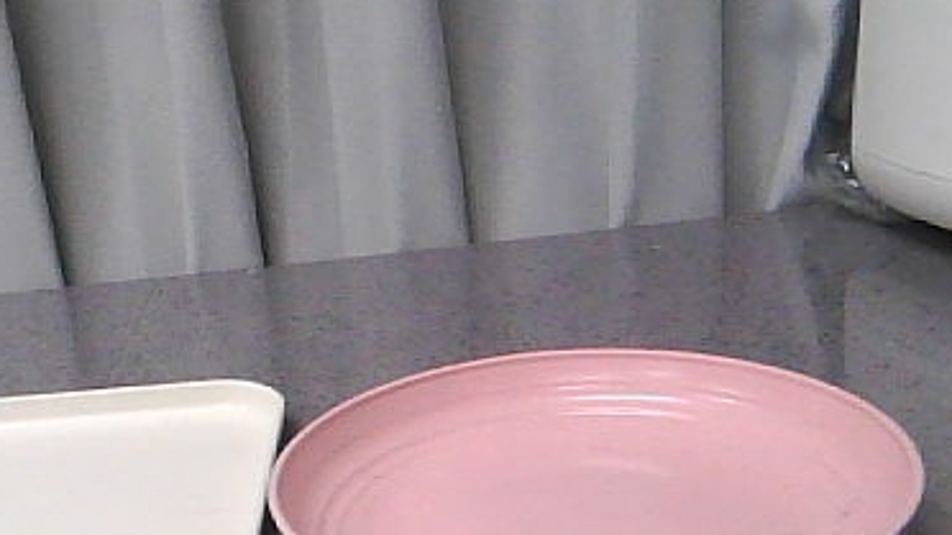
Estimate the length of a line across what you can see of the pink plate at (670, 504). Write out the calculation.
True span ≈ 18.7 cm
Endpoints: (269, 504), (917, 504)
Apparent span = 917 − 269 = 648 px
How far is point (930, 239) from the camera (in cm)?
68.2
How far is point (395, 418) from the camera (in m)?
0.476
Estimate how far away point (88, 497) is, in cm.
47.8
